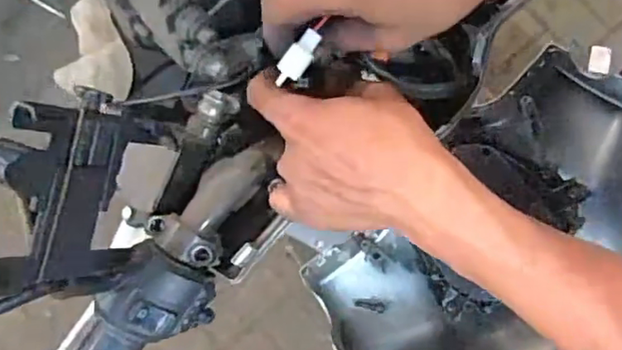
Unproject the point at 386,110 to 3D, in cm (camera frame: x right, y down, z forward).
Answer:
(4.5, -3.6, 33.5)

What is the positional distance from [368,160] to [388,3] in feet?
0.283

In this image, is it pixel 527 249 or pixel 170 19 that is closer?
pixel 527 249

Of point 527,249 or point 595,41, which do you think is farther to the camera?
point 595,41

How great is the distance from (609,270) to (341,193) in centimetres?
15.2

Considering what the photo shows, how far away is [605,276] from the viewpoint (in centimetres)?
29.3

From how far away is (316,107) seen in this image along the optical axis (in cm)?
34.3

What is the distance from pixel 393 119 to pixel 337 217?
0.221ft

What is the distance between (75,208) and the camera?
30.4 centimetres

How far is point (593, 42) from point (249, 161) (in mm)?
1181

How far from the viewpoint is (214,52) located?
0.384 metres

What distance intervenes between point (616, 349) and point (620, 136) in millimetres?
283

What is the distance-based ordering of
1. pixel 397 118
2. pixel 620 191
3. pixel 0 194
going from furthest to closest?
pixel 0 194 > pixel 620 191 > pixel 397 118

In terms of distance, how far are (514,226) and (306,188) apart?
0.120 meters

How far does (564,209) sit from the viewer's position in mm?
521

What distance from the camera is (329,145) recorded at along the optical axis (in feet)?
1.079

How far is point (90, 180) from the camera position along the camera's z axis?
0.308m

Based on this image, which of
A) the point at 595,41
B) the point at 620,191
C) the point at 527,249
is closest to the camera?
the point at 527,249

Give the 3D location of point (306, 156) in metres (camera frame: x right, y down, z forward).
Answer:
(0.000, -0.010, 0.339)

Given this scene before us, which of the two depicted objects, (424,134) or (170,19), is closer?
(424,134)

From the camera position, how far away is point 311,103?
0.344 meters

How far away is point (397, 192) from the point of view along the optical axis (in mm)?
319

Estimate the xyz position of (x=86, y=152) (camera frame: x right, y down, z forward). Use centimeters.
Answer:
(-10.2, -1.0, 30.3)
